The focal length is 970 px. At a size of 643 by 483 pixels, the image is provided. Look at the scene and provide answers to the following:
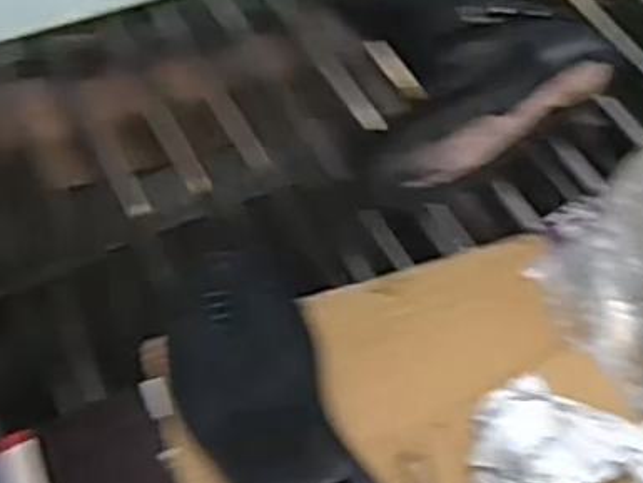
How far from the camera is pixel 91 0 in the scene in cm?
40.3

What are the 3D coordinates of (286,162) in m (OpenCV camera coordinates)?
(-0.034, -0.090, 1.141)

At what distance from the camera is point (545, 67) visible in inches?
28.88

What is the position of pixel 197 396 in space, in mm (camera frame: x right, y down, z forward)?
(-66, 88, 573)

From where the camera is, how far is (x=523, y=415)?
1.679 ft

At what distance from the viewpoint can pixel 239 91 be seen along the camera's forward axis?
3.663ft

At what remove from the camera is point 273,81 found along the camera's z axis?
1.13 meters

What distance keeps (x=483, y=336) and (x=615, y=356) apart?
82 mm

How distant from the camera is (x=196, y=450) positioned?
1.810ft

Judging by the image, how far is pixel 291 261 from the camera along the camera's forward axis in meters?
1.15

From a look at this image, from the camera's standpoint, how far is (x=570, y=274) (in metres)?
0.59

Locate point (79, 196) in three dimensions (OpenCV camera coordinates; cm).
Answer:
(-24.4, -4.8, 108.2)

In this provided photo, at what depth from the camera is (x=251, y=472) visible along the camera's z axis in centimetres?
52.7
